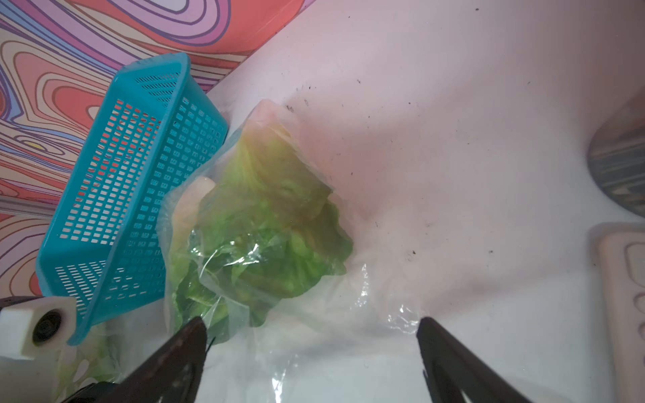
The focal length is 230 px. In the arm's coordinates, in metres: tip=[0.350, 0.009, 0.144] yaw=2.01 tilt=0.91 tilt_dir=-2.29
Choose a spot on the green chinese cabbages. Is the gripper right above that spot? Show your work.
Green chinese cabbages: pixel (272, 226)
Going straight down, the gripper lands at: (380, 308)
Offset right in the image: about -0.055 m
Offset up in the image: about 0.055 m
Image right, in the arm's axes = (cos(yaw), sin(yaw)) = (cos(2.01), sin(2.01)) = (-0.425, 0.905)
Image up, in the arm's axes = (-sin(yaw), cos(yaw)) = (-0.905, -0.425)
Move = offset right * image right + offset up * image up = -0.055 * (-0.425, 0.905) + 0.055 * (-0.905, -0.425) = (-0.026, -0.073) m
Goal = tip + move = (0.350, 0.009) + (-0.026, -0.073) = (0.324, -0.064) m
Length of the move = sqrt((-0.026)^2 + (-0.073)^2) = 0.077 m
Lined up (within 0.02 m)? 0.077 >= 0.02, so no
